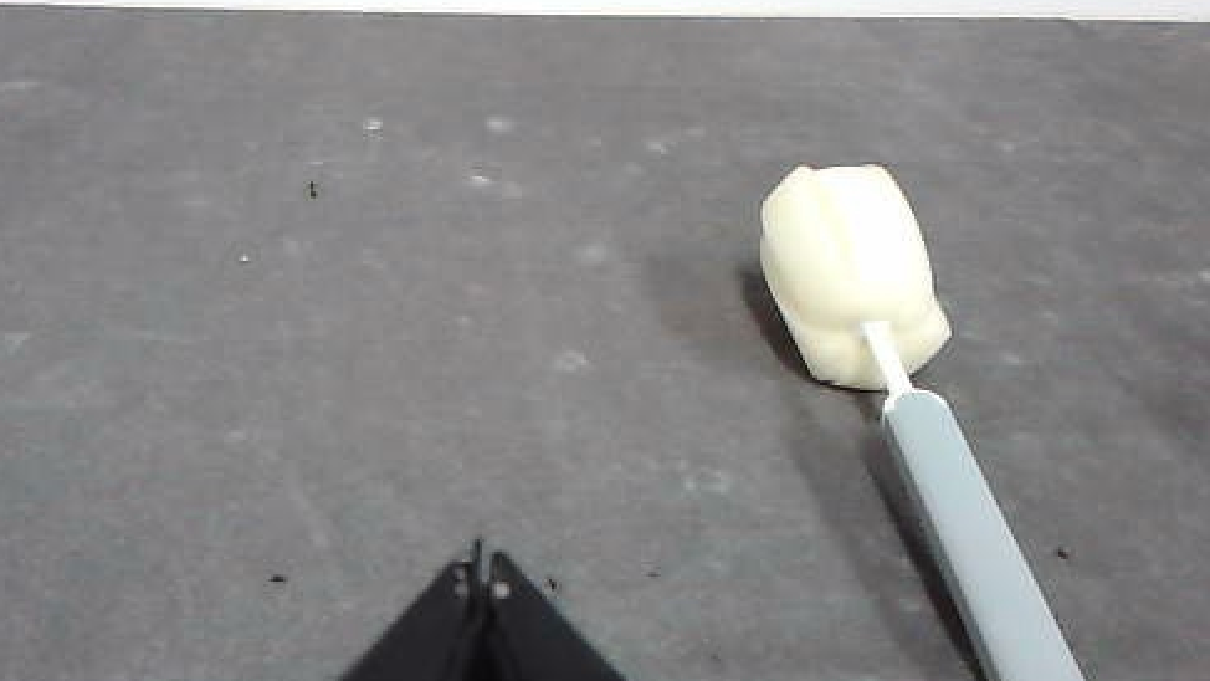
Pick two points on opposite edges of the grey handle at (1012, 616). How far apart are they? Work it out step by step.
Real span ≈ 2.0 cm
Edge pixels: (972, 637), (1045, 601)
Span in the image = √((1045 - 972)² + (637 - 601)²) = 81 px
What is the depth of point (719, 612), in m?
0.293
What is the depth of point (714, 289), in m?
0.443
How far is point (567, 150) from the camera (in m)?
0.556
